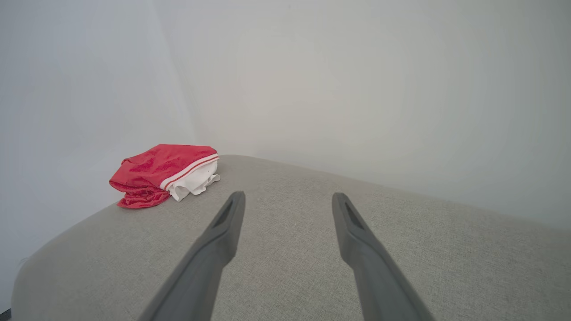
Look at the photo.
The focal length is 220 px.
Question: Figure out whether the garment near (165, 173) or point (422, 245) is nearer the camera.
Answer: Point (422, 245)

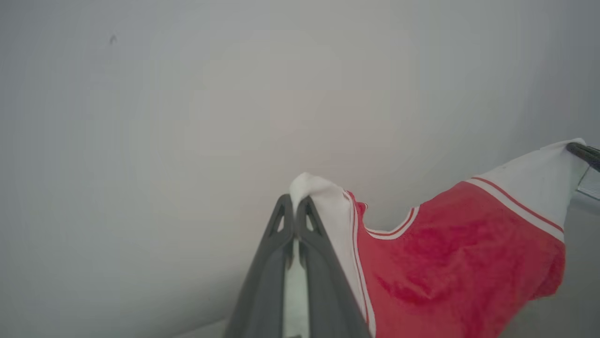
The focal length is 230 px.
Question: Figure out whether point (153, 88) or point (214, 161) is nearer the camera.
Answer: Point (153, 88)

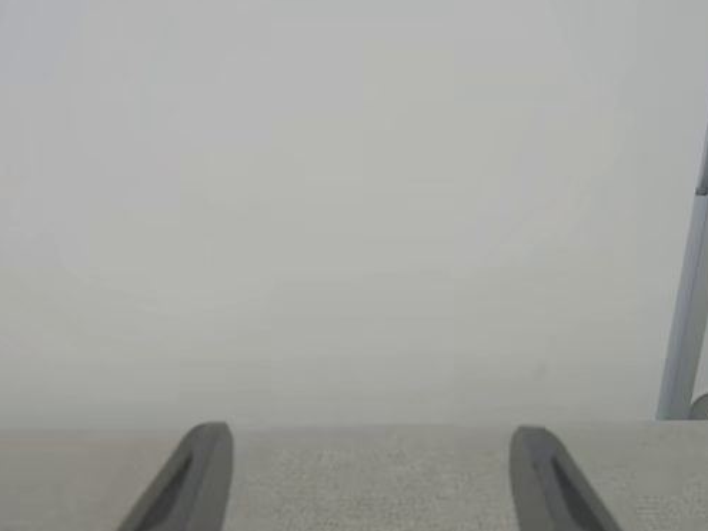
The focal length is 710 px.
Question: Figure out whether point (74, 27) or point (376, 497) is nearer the camera.
Answer: Point (376, 497)

